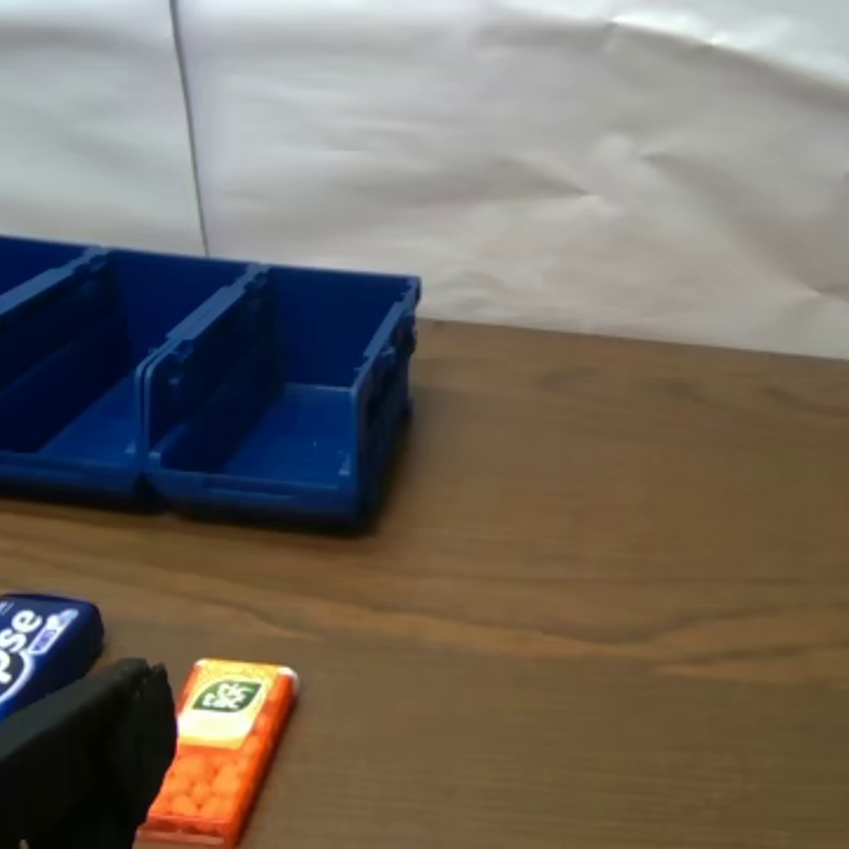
Question: Suppose the robot wants the blue mint pack dead centre in its view. Should it rotate the camera left or right?
Answer: Left.

Question: Suppose the image is mirrored so that its top and bottom trade places. Is the blue mint pack then on the left or right side?
Answer: Left.

